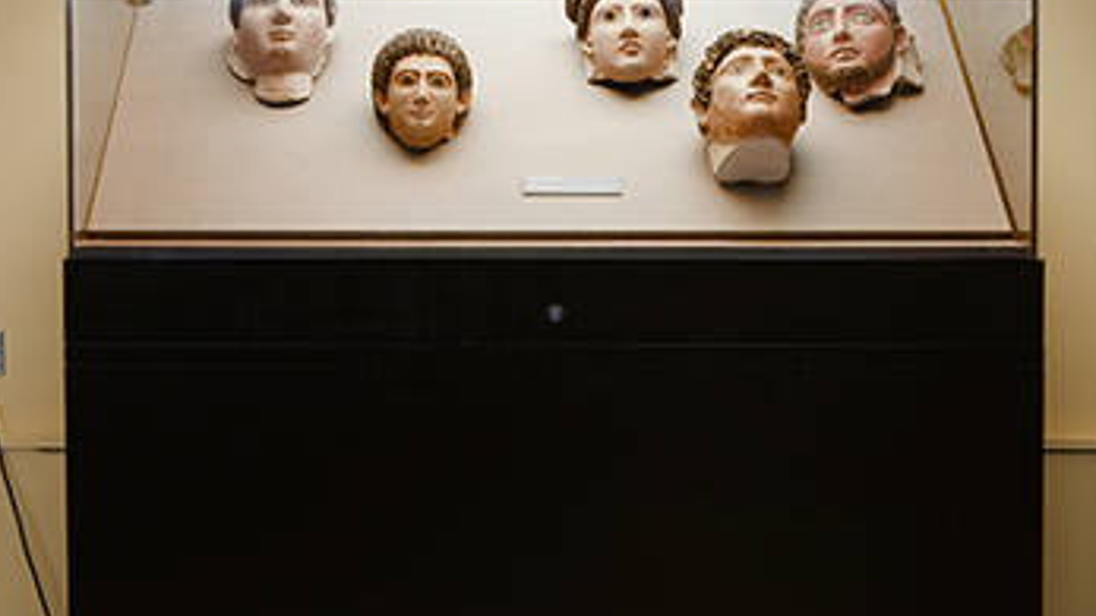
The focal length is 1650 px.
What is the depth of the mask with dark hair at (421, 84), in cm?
256.8
